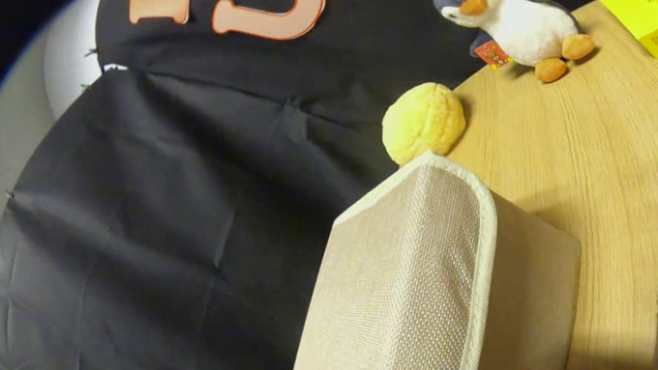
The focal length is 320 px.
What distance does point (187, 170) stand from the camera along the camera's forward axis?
0.955 m

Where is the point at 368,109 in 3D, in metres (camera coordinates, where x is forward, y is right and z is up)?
(1.015, 0.114, 0.285)

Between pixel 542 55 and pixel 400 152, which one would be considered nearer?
pixel 542 55

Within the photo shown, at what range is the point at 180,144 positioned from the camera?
38.85 inches

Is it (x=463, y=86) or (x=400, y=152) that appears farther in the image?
(x=463, y=86)

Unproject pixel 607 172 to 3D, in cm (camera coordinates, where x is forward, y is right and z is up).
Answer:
(21.4, 25.1, 3.1)

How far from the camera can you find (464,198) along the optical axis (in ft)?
0.537

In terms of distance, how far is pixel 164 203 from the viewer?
2.939 feet

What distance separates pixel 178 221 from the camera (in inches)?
34.73

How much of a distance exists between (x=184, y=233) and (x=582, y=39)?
1.014 metres

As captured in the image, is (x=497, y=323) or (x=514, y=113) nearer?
(x=497, y=323)

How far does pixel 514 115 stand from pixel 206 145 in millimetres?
901

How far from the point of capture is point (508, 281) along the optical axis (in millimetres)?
153

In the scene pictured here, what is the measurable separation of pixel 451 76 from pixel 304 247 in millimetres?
698

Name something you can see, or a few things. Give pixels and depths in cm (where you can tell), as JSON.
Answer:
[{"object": "storage box", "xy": [417, 327], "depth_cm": 12.6}, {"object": "round sponge-like ball", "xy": [422, 122], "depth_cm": 48.9}, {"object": "plush penguin", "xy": [519, 17]}]

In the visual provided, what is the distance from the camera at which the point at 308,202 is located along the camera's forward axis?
3.300 ft

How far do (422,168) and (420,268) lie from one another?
6.8 cm

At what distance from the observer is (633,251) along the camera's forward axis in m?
0.156
